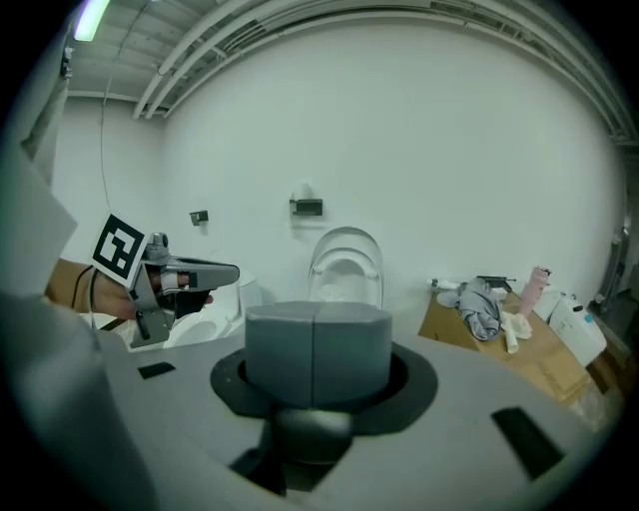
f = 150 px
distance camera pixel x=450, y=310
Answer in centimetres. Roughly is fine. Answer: Approximately 56 centimetres.
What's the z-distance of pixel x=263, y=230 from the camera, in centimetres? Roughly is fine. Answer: Approximately 107 centimetres.
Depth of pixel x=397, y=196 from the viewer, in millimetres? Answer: Approximately 742 millimetres.
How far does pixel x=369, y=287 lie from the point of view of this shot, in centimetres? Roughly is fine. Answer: Approximately 65 centimetres.
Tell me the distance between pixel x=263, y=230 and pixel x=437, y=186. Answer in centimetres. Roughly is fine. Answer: Approximately 116 centimetres.
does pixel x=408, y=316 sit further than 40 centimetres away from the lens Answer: Yes.
